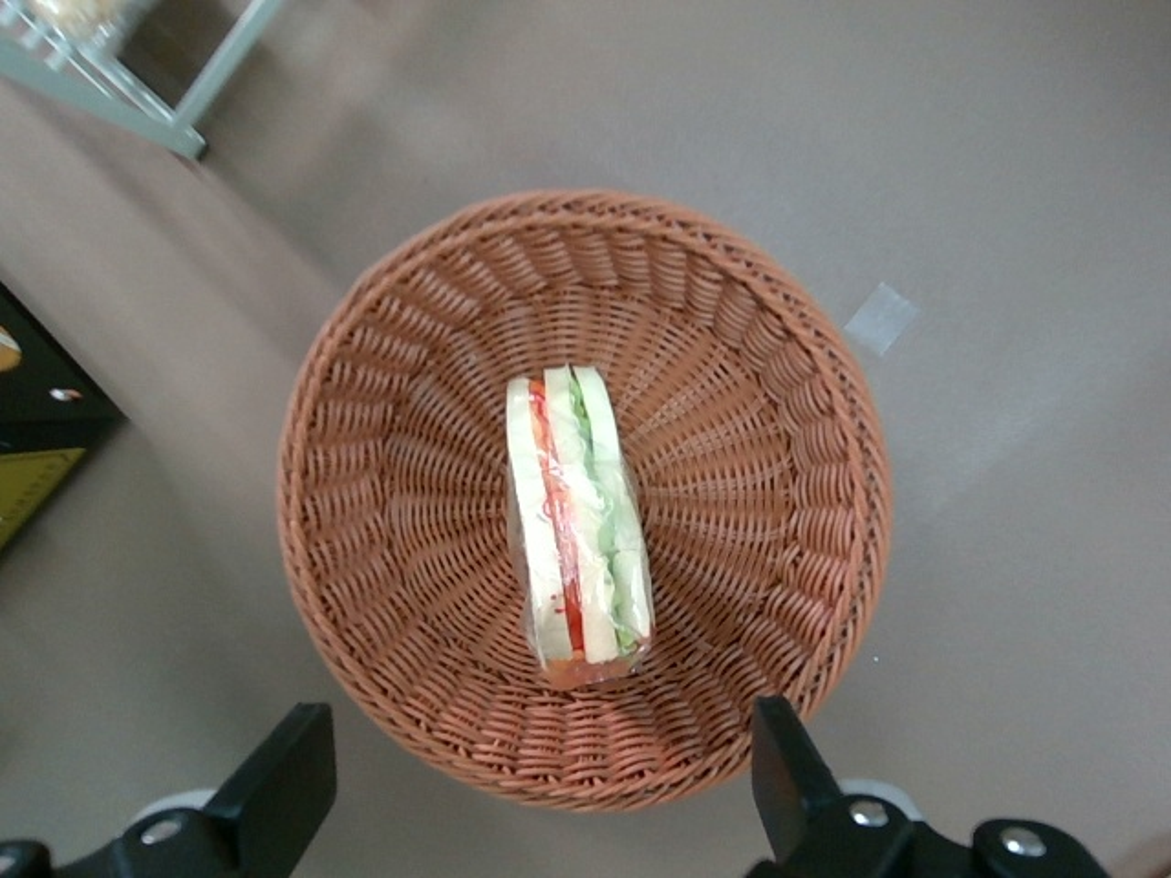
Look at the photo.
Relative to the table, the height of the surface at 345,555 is 4 cm.
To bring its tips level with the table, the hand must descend 23 cm.
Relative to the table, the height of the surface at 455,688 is 3 cm.
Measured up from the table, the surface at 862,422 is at 6 cm.
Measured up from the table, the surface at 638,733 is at 4 cm.
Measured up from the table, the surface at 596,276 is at 2 cm.
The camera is 38 cm above the table.
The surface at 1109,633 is 0 cm above the table.
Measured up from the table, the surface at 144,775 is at 0 cm.
